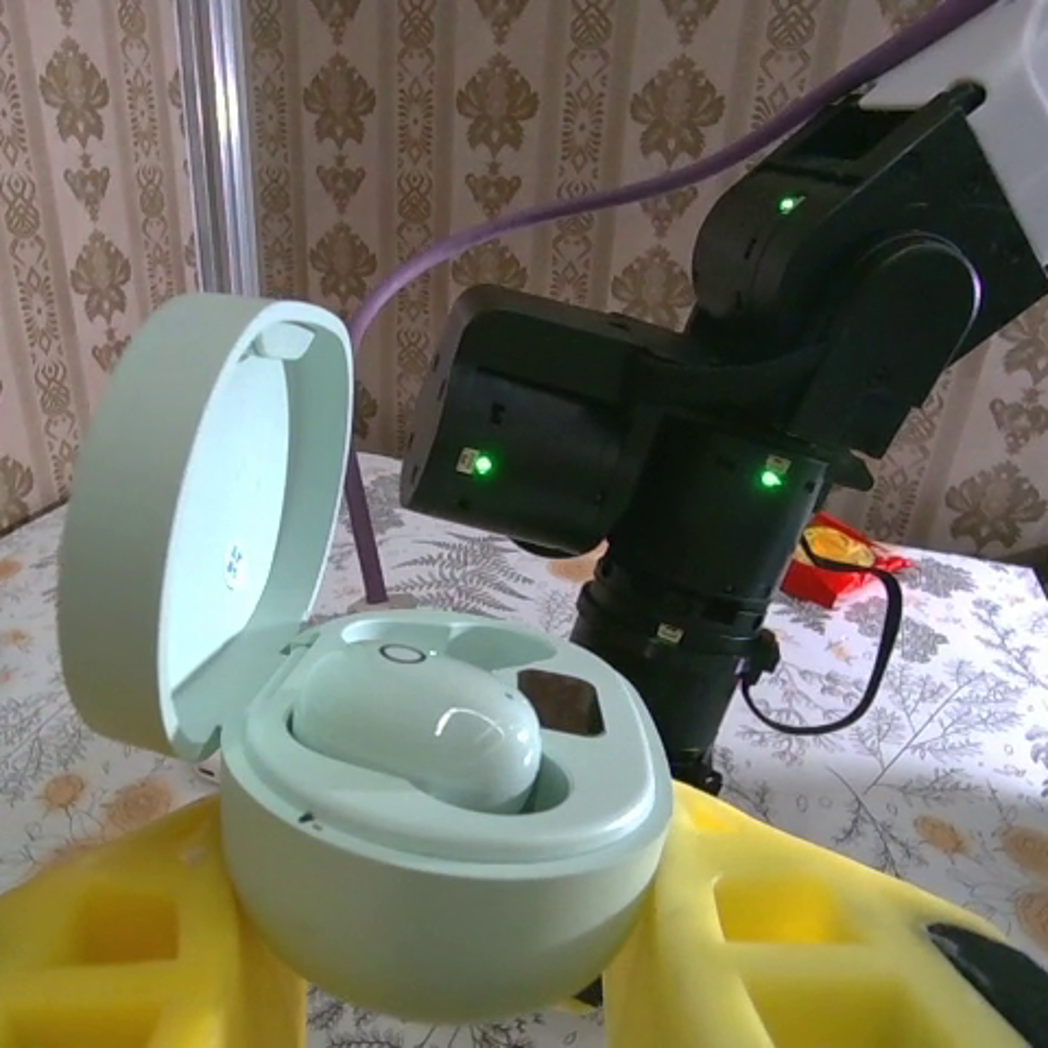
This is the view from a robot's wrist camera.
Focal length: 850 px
Tell me the distance from the camera to the charging case. Use centimeters.
Answer: 6.6 cm
How long is the half-hidden earbud, in centimeters?
Answer: 2.4 cm
Compute the depth of the half-hidden earbud in camera coordinates. Use centimeters.
Answer: 7.9 cm
